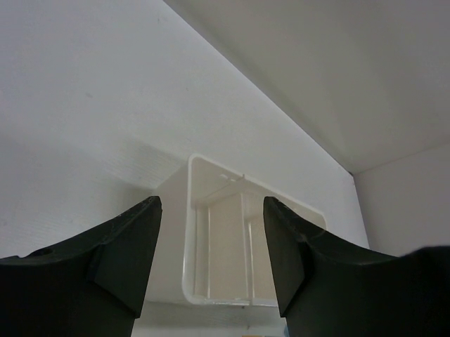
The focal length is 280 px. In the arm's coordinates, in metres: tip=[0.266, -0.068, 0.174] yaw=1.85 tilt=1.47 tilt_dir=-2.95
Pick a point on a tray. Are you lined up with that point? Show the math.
Tray: at (211, 168)
Spot straight below the gripper: (91, 260)
Error right in the picture ~ 0.075 m
Error up in the picture ~ 0.098 m
Picture right, in the arm's axes = (cos(yaw), sin(yaw)) = (cos(1.85), sin(1.85)) = (-0.276, 0.961)
Picture up, in the arm's axes = (-sin(yaw), cos(yaw)) = (-0.961, -0.276)
Move = error right * picture right + error up * picture up = 0.075 * (-0.276, 0.961) + 0.098 * (-0.961, -0.276) = (-0.115, 0.045) m
New position = tip + move = (0.266, -0.068) + (-0.115, 0.045) = (0.151, -0.023) m
Length of the move = sqrt((-0.115)**2 + 0.045**2) = 0.123 m
Lined up (within 0.02 m)? 0.123 >= 0.02, so no
